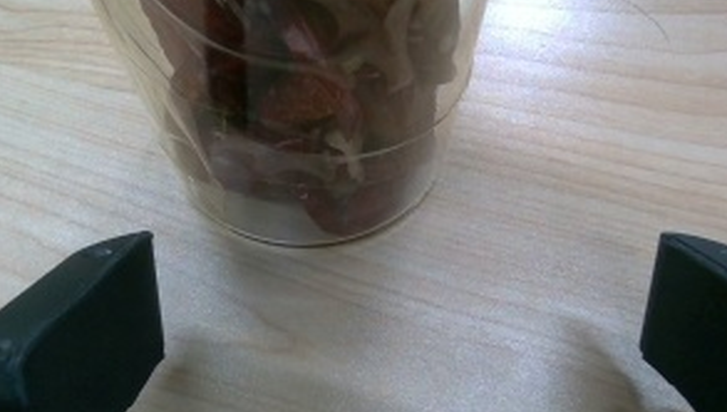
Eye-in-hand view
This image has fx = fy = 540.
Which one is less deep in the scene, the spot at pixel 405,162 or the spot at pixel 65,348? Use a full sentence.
For the spot at pixel 405,162 versus the spot at pixel 65,348, closer to the camera is the spot at pixel 65,348.
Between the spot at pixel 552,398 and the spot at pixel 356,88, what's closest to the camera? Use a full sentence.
Depth-wise, of the spot at pixel 552,398 and the spot at pixel 356,88, the nearer is the spot at pixel 356,88.
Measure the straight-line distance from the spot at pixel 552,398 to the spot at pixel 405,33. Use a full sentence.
A straight line from the spot at pixel 552,398 to the spot at pixel 405,33 would be 7.1 cm long.
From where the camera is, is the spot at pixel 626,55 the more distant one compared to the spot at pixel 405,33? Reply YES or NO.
YES
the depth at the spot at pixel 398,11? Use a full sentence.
The distance between the lens and the spot at pixel 398,11 is 6.8 cm.
